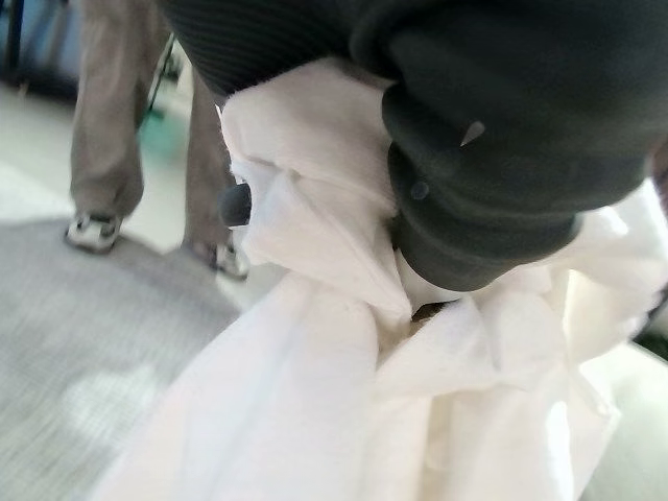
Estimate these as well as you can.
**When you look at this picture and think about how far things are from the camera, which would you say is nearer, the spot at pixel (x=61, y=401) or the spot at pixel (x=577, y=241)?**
the spot at pixel (x=577, y=241)

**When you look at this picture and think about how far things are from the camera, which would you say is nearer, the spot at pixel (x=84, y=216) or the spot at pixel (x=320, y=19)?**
the spot at pixel (x=320, y=19)

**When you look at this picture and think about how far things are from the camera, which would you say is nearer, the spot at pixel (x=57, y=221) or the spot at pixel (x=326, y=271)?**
the spot at pixel (x=326, y=271)

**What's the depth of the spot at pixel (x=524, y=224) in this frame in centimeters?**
approximately 6.0 cm

